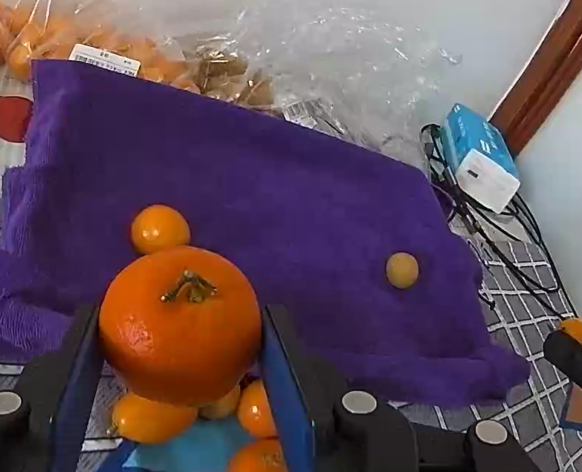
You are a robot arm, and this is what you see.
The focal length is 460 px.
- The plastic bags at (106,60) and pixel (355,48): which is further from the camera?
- pixel (355,48)
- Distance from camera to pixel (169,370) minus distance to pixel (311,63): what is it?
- about -32.3 centimetres
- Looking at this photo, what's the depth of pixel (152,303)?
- about 10.0 centimetres
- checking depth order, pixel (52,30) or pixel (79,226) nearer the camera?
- pixel (79,226)
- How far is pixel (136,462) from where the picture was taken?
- about 18.8 centimetres
